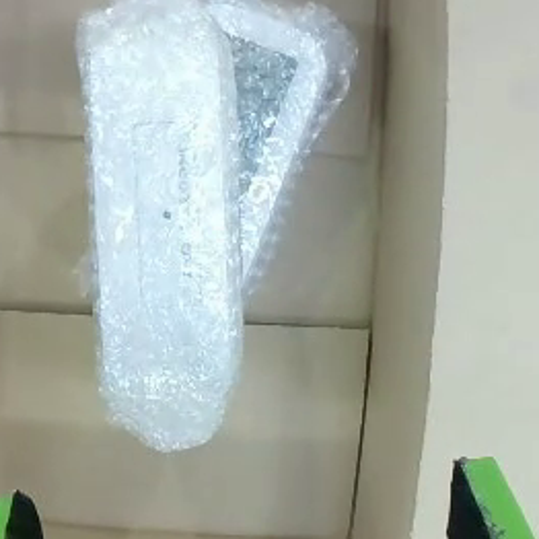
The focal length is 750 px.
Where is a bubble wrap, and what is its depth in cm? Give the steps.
Position in the image: (155, 54)
Opposite edges: (93, 221), (236, 211)
Span in pixels = sqrt((236 - 93)^2 + (221 - 211)^2) = 143 px
True span: about 5.2 cm
Depth = focal length * true span / span in pixels = 750 * 5.2 / 143 = 27.3 cm
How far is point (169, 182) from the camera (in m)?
0.26
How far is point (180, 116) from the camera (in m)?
0.26
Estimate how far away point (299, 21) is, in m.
0.33
